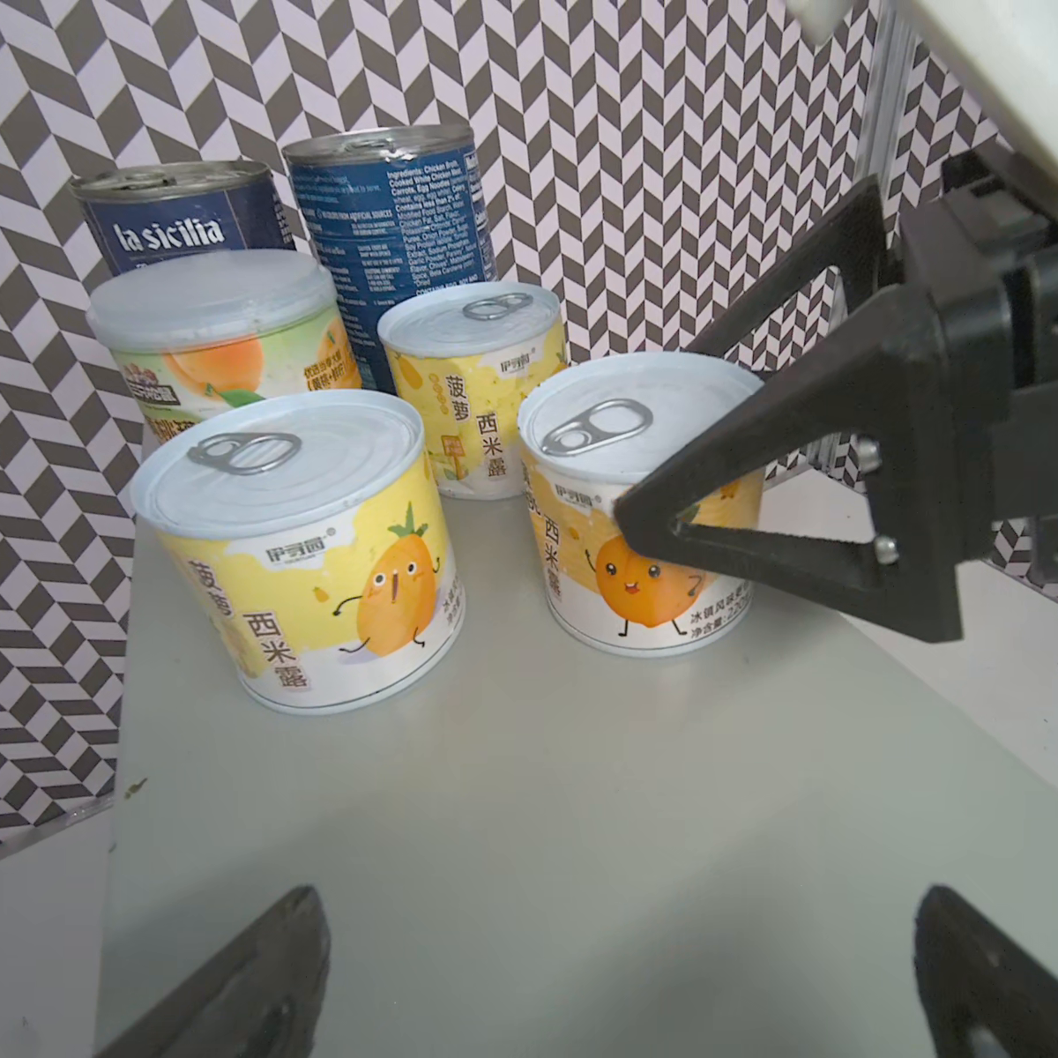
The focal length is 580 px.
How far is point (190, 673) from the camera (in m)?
0.191
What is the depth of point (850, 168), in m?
0.739
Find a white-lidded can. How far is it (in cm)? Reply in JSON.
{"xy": [288, 501], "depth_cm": 15.0}
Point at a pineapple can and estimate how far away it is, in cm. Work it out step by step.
Pixel: (476, 339)
Edges: (462, 284), (504, 497)
Apparent size = √((504 - 462)² + (497 - 284)²) = 217 px
Actual size ≈ 9.3 cm
Depth = focal length × actual size / apparent size = 580 × 9.3 / 217 = 24.9 cm
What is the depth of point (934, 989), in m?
0.081
